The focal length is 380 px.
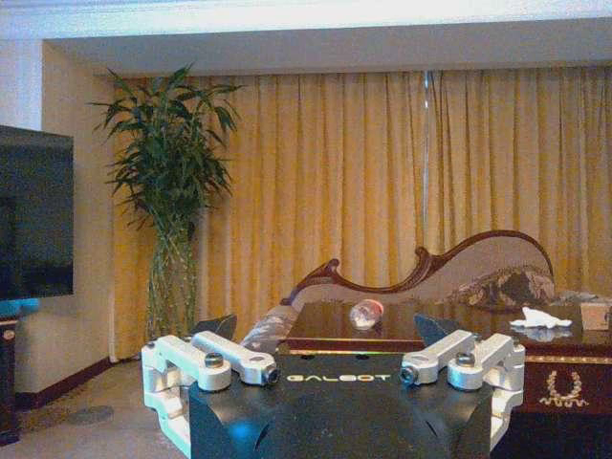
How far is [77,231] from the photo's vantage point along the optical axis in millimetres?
2678

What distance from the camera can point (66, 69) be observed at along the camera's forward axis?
256.3 cm

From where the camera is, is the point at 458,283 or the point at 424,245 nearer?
the point at 458,283

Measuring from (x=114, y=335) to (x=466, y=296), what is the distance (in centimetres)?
267.2

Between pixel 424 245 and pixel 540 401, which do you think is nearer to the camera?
pixel 540 401

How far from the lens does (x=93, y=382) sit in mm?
2682

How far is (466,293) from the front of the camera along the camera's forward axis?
2.132 m

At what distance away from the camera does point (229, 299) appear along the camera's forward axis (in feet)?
9.774

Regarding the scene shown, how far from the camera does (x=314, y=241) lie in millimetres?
2966

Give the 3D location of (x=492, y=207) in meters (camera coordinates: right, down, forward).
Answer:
(1.432, -0.200, 2.910)

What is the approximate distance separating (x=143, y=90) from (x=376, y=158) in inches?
70.88

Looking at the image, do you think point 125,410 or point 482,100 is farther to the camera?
point 482,100

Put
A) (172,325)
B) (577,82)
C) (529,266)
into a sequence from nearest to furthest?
(529,266) → (172,325) → (577,82)

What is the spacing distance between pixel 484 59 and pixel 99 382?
3619 millimetres

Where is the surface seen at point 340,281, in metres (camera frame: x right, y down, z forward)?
(0.205, 0.307, 2.411)

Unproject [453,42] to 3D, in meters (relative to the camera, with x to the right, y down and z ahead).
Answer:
(0.937, -1.238, 2.411)

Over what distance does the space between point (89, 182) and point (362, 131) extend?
212.3 cm

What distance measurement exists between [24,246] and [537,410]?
7.983 ft

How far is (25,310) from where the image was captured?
2.290 metres

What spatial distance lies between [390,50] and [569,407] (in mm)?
2361

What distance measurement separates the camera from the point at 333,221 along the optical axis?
9.705 feet

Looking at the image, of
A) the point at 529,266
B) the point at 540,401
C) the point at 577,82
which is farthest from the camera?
the point at 577,82

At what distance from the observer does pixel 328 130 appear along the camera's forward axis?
297.5 centimetres
